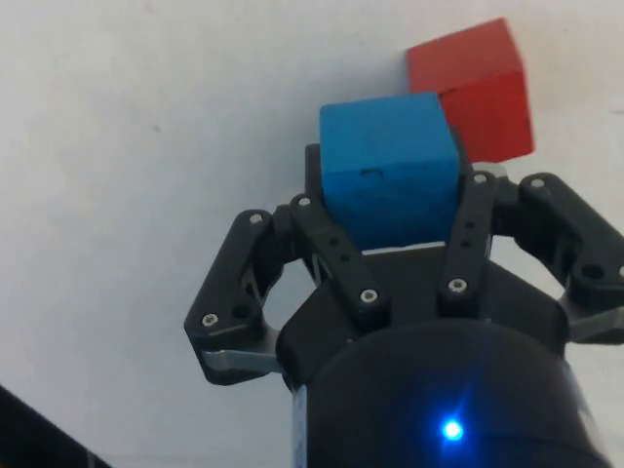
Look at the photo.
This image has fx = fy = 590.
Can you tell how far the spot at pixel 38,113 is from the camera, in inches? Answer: 13.5
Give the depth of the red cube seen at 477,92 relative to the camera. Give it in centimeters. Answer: 26.5
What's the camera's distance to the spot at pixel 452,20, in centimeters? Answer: 29.3
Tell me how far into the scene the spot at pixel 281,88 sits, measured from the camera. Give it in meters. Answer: 0.323
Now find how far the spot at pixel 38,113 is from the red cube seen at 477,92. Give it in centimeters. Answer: 24.2
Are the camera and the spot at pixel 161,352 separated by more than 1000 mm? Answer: No
